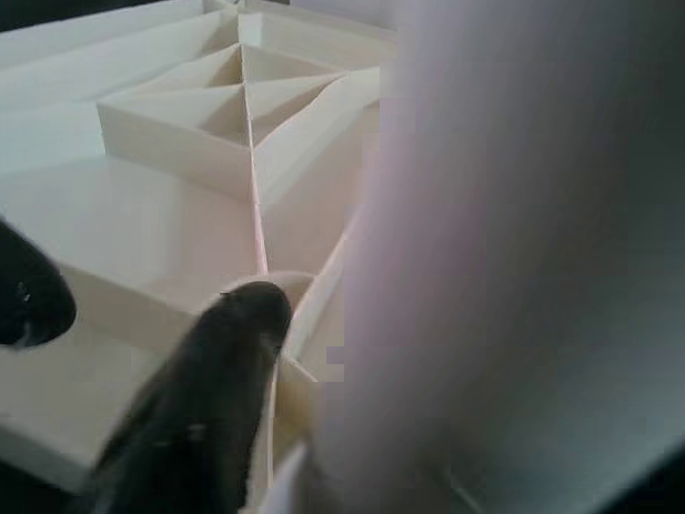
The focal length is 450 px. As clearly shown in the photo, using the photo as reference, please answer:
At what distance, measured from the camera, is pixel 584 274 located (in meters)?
0.060

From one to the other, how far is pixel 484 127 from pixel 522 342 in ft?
0.108

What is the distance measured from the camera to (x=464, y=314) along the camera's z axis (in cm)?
6.8

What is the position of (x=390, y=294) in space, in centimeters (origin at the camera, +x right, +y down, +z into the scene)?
(0.8, 0.6, 7.5)

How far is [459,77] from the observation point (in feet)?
0.281

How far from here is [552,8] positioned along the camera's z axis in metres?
0.064

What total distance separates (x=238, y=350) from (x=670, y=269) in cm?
6.1

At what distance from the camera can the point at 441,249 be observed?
0.232 feet

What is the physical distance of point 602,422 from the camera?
0.067 m

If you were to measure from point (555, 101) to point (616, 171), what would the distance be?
0.040 ft

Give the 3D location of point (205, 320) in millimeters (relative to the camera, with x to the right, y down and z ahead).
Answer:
(-24, 11, 78)

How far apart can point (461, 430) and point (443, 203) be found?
0.119 ft

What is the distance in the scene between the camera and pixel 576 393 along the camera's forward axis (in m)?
0.065

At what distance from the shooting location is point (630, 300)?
0.059 meters

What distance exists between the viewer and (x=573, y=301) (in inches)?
2.42

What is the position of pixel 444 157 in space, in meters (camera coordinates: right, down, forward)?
(0.017, -0.017, 0.075)

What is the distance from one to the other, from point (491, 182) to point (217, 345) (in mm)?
48
